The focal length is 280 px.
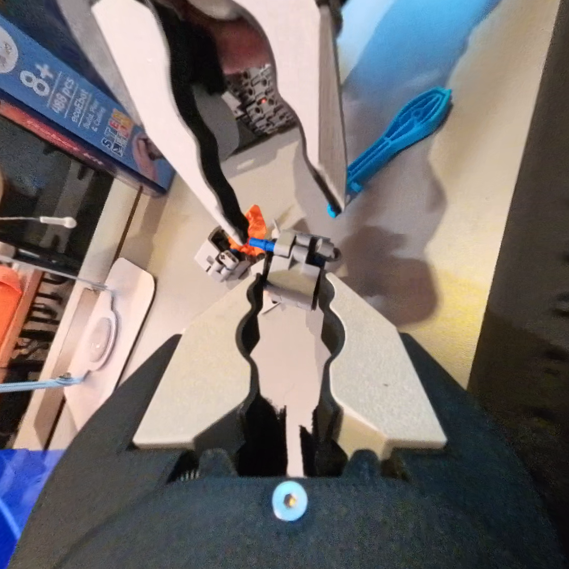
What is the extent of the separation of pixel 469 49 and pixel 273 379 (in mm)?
248

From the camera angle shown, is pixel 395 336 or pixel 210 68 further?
pixel 210 68

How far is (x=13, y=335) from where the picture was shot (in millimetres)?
1344

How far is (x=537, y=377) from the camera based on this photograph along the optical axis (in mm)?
100

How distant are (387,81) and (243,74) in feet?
0.377

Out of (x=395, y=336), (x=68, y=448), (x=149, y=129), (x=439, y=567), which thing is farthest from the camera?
(x=149, y=129)

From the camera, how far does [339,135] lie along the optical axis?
113mm

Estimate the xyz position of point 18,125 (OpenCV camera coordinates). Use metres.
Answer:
(-0.294, -0.174, 0.339)

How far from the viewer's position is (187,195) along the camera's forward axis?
374 mm

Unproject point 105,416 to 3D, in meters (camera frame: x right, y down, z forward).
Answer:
(-0.042, 0.032, 0.067)

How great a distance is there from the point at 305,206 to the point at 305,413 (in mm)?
156

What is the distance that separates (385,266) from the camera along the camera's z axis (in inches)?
6.84

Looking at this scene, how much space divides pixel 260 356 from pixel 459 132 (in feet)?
0.637

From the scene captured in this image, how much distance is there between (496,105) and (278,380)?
0.690 feet

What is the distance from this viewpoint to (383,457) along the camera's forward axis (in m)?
0.060

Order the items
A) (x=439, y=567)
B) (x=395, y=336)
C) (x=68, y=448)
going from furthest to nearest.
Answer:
(x=395, y=336)
(x=68, y=448)
(x=439, y=567)

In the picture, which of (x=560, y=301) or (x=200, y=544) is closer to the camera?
(x=200, y=544)

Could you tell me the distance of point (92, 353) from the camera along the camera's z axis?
0.393 metres

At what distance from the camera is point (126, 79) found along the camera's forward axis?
125 mm

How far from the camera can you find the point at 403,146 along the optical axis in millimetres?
185

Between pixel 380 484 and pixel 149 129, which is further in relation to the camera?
pixel 149 129

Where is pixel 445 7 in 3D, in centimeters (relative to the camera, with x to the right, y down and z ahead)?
(11.1, -18.8, 20.6)

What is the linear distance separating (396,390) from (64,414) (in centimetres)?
52.9
